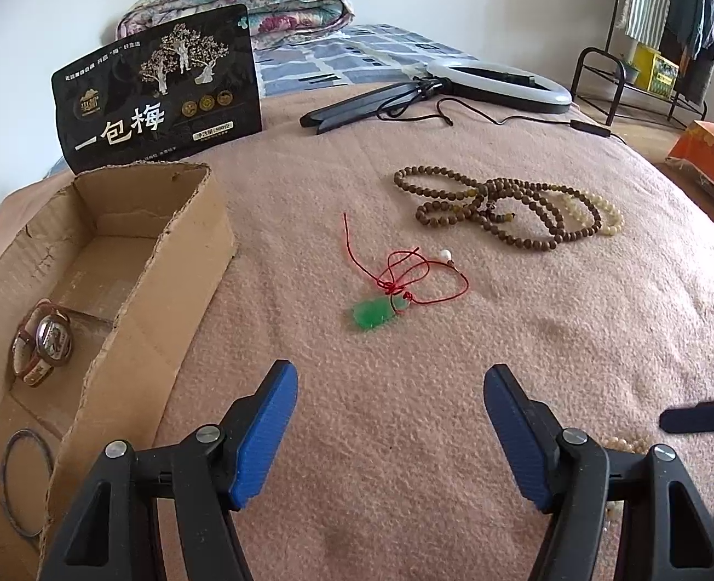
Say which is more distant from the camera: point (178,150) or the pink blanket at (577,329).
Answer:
Point (178,150)
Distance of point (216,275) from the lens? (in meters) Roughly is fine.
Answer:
0.19 meters
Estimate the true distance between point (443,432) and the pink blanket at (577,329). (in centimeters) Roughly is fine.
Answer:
10 centimeters
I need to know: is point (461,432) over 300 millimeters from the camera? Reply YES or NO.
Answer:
NO
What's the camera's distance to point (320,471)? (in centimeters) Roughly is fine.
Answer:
13 centimeters
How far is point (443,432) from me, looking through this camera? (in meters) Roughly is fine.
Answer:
0.14 meters
